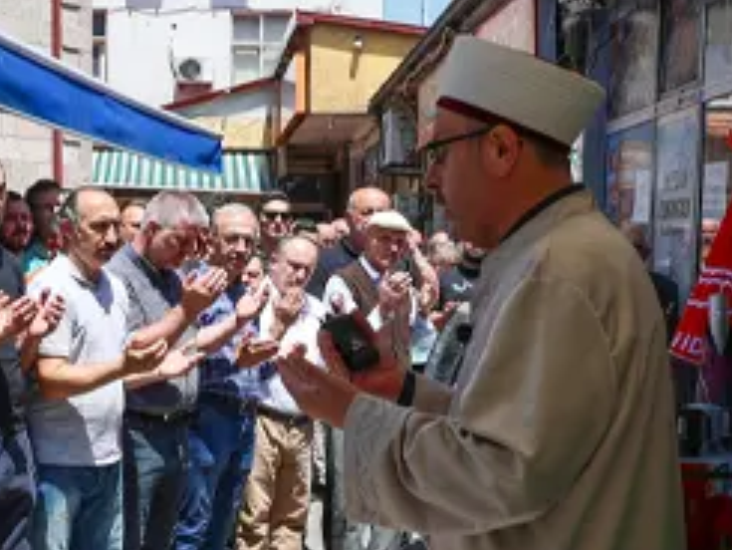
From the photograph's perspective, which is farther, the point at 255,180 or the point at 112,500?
the point at 255,180

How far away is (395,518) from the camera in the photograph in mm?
2765

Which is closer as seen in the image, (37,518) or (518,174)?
(518,174)

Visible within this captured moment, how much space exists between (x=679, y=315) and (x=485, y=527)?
610 cm

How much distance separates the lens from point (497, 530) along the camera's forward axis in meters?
2.75

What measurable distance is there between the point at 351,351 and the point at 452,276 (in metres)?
8.73

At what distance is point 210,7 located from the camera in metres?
37.5

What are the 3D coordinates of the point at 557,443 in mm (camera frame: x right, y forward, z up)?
(321, 2642, -285)

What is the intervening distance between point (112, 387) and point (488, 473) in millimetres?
3733

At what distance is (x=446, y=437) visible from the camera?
2.69 metres

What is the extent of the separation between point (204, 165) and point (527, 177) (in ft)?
19.7

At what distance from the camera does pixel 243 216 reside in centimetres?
742

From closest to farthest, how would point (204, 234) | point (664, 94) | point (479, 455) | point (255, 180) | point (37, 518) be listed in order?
point (479, 455) → point (37, 518) → point (204, 234) → point (664, 94) → point (255, 180)

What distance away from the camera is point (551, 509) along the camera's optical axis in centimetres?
271

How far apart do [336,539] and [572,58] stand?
4834 millimetres

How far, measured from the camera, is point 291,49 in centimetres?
2867

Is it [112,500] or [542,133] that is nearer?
[542,133]

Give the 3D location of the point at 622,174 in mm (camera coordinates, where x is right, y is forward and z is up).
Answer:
(1804, 11168, 699)

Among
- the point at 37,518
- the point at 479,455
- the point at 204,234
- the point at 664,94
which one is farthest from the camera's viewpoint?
the point at 664,94

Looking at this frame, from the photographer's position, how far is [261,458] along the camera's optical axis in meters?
8.10

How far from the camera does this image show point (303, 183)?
36.9 m

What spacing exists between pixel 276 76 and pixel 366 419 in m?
29.7

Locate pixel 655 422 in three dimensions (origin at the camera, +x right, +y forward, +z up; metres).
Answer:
(0.51, 2.80, -0.26)
